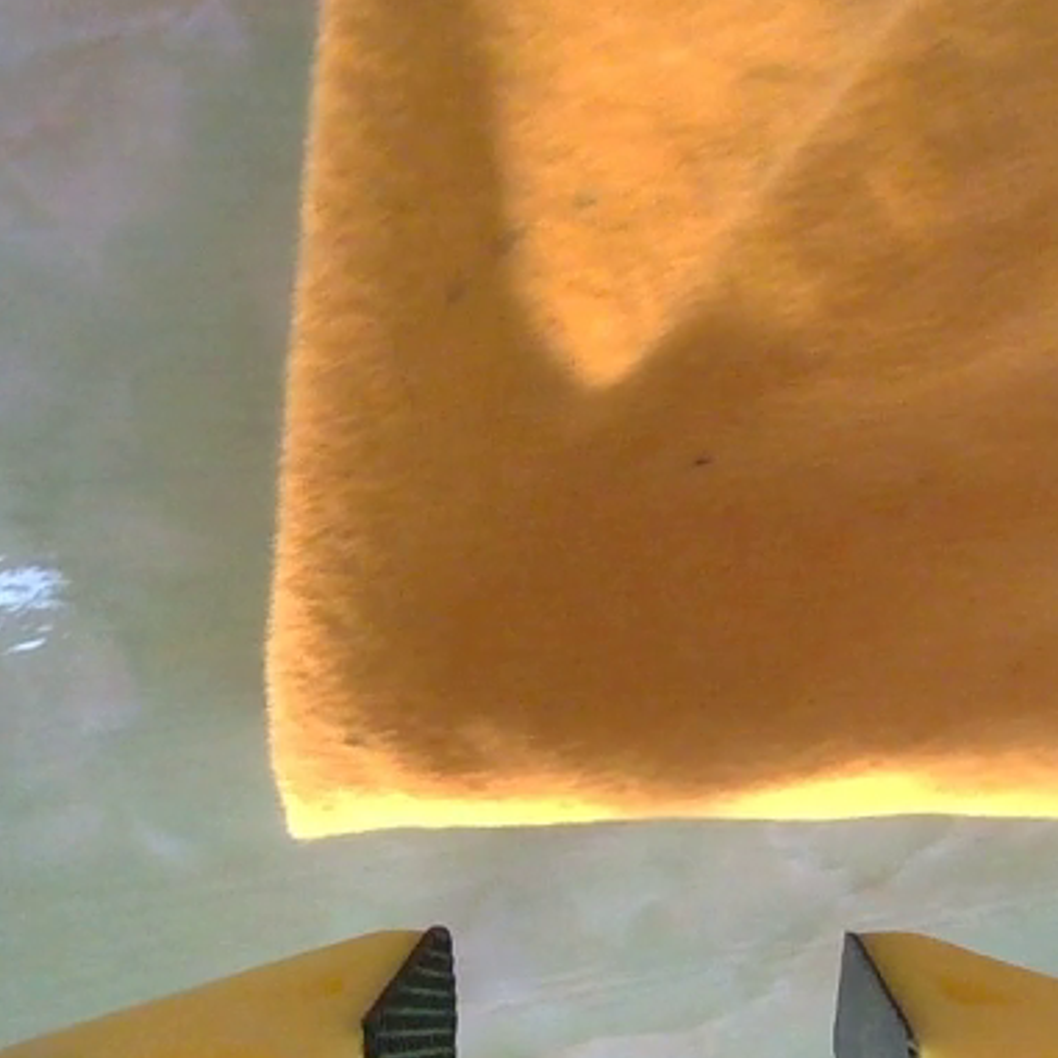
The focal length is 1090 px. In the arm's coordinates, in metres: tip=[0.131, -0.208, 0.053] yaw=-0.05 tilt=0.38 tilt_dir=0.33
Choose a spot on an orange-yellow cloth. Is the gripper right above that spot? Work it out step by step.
Orange-yellow cloth: pixel (898, 362)
Going straight down, the gripper lands at: (558, 761)
Error right in the image ≈ 0.041 m
Error up in the image ≈ 0.040 m
Image right, in the arm's axes = (cos(yaw), sin(yaw)) = (cos(-0.05), sin(-0.05)) = (0.999, -0.050)
Image up, in the arm's axes = (-sin(yaw), cos(yaw)) = (0.050, 0.999)
Move = error right * image right + error up * image up = 0.041 * (0.999, -0.050) + 0.040 * (0.050, 0.999) = (0.043, 0.038) m
New position = tip + move = (0.131, -0.208) + (0.043, 0.038) = (0.174, -0.170) m
Length of the move = sqrt(0.043^2 + 0.038^2) = 0.057 m
Lined up (within 0.02 m)? 0.057 >= 0.02, so no
